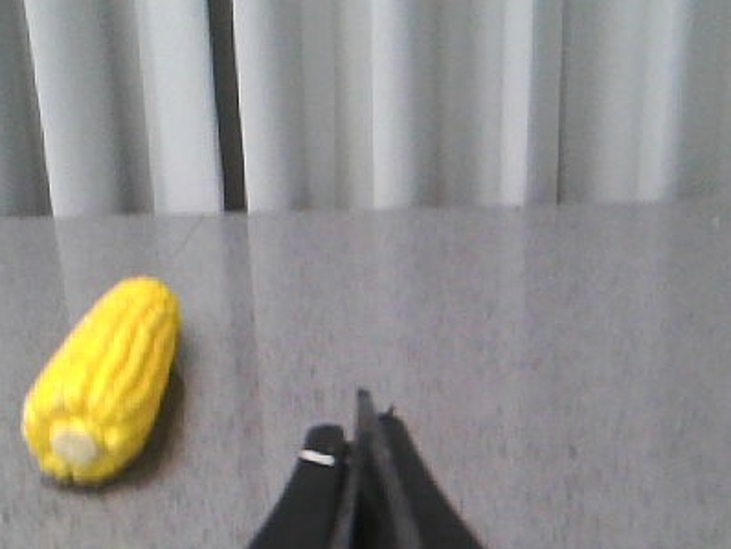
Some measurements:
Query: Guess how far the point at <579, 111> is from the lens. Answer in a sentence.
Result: The point at <579, 111> lies at roughly 77.2 centimetres from the camera.
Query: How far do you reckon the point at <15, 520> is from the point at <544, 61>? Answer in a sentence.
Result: The Euclidean distance from the point at <15, 520> to the point at <544, 61> measures 54.8 centimetres.
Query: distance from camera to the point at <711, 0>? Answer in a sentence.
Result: Measured from the camera, the point at <711, 0> is 74.0 centimetres away.
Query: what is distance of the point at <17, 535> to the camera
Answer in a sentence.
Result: The camera's distance to the point at <17, 535> comes out to 34.2 centimetres.
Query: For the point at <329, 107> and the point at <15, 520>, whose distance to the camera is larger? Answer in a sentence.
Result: Between the point at <329, 107> and the point at <15, 520>, the greater distance from the camera belongs to the point at <329, 107>.
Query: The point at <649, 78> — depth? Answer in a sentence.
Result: Seen from the camera, the point at <649, 78> lies at a depth of 75.3 centimetres.
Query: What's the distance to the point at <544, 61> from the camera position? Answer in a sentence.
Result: The distance from the camera to the point at <544, 61> is 73.8 centimetres.
